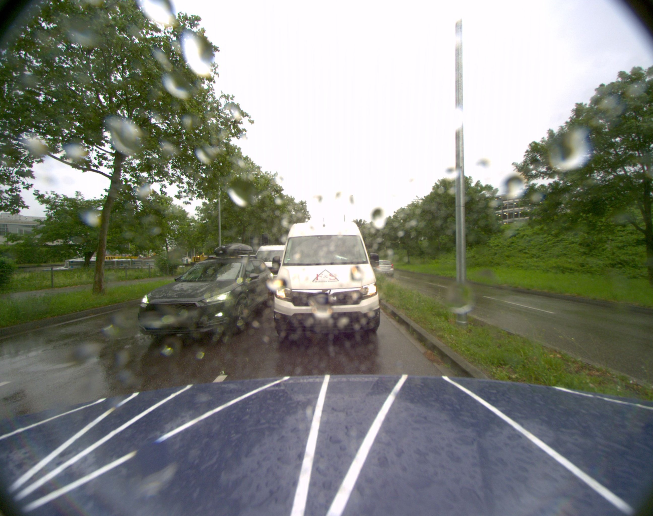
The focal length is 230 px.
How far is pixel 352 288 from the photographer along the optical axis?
3948 mm

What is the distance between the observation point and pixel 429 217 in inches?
990

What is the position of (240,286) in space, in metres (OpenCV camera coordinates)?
(-2.01, 0.61, 5.30)

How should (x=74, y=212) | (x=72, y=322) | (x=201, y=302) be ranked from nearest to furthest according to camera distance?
(x=201, y=302)
(x=72, y=322)
(x=74, y=212)

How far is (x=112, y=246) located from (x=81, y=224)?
327 cm

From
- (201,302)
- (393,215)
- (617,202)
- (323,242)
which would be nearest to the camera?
(201,302)

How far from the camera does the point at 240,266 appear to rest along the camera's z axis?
19.7ft

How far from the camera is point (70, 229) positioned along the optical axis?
21790 mm

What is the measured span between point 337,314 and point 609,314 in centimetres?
1049

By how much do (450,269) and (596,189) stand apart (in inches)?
660

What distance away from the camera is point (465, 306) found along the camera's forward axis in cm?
423

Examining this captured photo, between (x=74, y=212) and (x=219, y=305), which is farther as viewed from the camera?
(x=74, y=212)

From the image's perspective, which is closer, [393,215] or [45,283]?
[45,283]

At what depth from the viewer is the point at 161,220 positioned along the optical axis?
13150mm

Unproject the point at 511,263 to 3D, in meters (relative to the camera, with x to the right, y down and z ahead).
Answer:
(16.48, 0.27, 20.57)

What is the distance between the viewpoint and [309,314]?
3.90 meters

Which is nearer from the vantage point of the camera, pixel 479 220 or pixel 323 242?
pixel 323 242

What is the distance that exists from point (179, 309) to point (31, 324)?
5.48 metres

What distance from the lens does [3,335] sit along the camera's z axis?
5.28m

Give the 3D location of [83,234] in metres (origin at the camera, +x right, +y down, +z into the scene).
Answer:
(-23.42, -2.51, 21.96)

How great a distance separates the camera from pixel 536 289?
1097 cm

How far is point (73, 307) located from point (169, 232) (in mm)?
8126

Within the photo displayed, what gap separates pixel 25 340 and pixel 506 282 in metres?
19.3
